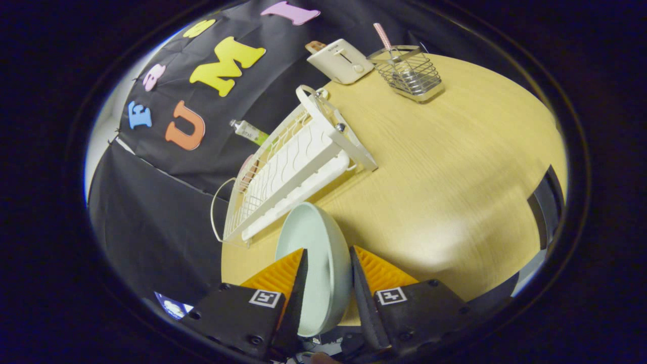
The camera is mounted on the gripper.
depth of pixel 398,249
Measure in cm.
12.3 cm

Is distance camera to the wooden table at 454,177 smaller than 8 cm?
no

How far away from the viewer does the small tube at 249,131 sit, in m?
0.505 m

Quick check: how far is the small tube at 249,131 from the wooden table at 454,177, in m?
0.596 m

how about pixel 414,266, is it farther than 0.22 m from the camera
no

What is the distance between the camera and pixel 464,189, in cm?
10.4 cm

